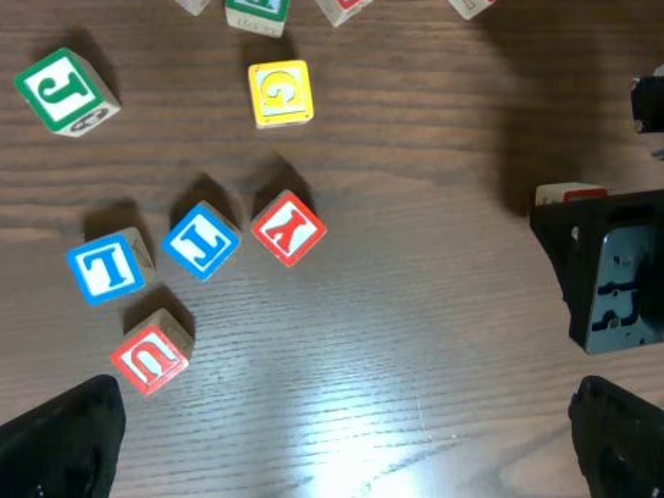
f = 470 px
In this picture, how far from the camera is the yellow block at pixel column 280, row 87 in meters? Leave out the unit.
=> 0.239
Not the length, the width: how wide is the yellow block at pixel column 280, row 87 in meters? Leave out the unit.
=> 0.029
